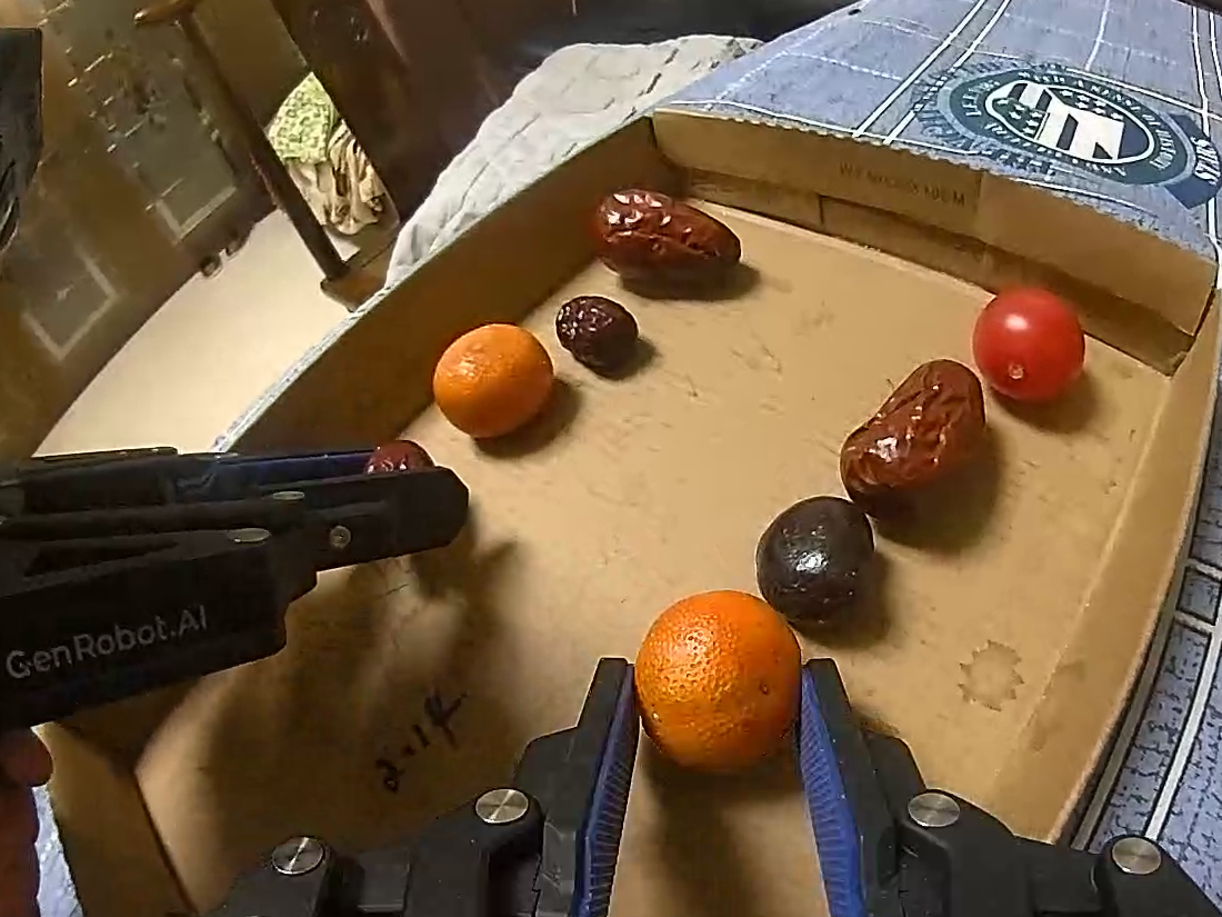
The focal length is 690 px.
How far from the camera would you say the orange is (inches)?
4.3 in
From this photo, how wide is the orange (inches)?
1.1 in
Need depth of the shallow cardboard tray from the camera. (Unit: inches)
4.5 in
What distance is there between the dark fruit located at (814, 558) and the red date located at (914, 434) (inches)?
1.3 in
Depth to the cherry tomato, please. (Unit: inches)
5.7 in
